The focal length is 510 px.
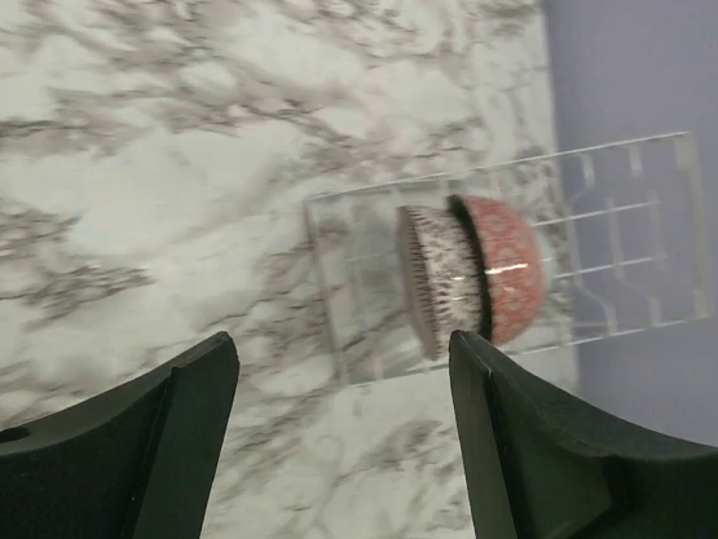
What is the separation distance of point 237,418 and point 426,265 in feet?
0.558

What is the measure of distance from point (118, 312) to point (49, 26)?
17.0 centimetres

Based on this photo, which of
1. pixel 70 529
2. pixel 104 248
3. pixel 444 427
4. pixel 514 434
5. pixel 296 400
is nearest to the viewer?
pixel 70 529

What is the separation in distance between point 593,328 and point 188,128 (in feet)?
1.987

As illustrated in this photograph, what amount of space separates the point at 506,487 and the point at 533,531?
0.047ft

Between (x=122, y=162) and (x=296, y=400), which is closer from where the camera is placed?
(x=122, y=162)

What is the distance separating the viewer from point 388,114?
47.4cm

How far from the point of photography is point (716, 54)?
1.885ft

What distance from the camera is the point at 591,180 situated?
694 mm

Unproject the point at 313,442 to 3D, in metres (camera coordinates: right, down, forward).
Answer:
(-0.036, 0.136, 0.396)

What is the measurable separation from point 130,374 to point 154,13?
23.4cm

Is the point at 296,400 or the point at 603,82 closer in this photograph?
the point at 296,400

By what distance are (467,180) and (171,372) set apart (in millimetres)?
481

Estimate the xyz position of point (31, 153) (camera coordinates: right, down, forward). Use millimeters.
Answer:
(-183, -65, 284)

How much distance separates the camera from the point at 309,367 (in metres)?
0.398

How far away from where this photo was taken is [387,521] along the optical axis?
44.2 centimetres

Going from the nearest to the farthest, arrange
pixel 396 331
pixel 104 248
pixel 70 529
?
pixel 70 529, pixel 104 248, pixel 396 331

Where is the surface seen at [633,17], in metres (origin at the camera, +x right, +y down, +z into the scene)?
(0.344, -0.316, 0.630)

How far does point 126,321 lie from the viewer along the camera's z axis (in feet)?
1.021

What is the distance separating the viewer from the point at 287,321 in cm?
38.7

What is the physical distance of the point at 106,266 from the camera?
306mm

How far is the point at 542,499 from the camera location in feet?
0.238

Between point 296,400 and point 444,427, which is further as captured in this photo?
point 444,427
